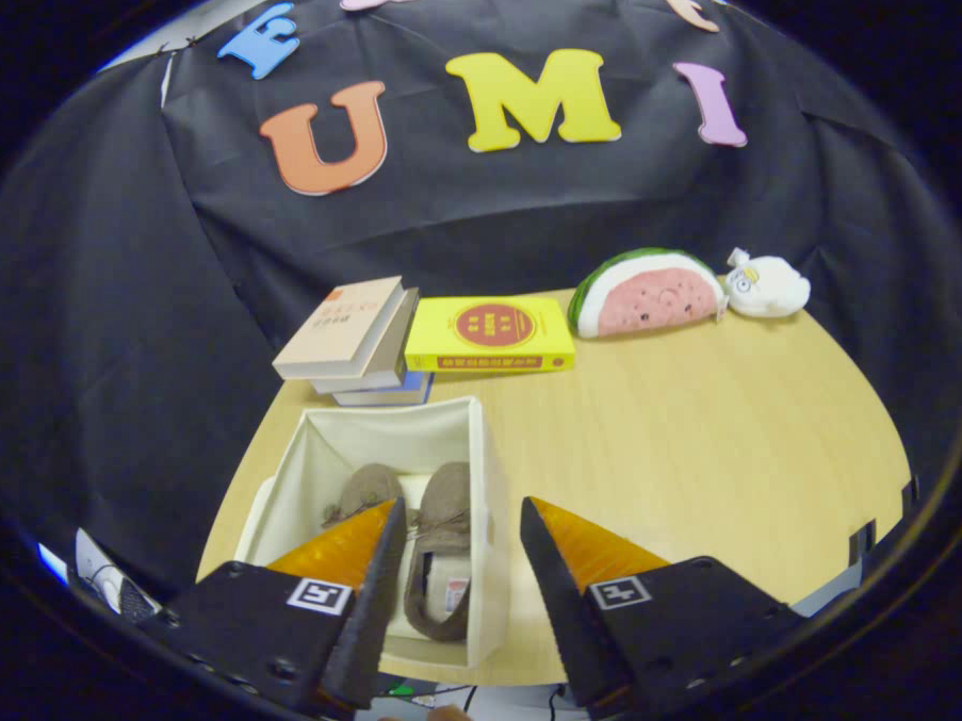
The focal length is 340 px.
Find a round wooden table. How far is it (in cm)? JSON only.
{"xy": [718, 474], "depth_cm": 31.4}
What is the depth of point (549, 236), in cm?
75.5
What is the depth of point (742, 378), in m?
0.427
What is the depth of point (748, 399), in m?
0.390
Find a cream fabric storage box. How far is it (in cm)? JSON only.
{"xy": [477, 463], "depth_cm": 24.1}
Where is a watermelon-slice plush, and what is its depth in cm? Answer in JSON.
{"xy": [646, 293], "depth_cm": 50.7}
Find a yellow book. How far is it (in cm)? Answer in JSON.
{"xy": [489, 333], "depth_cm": 54.7}
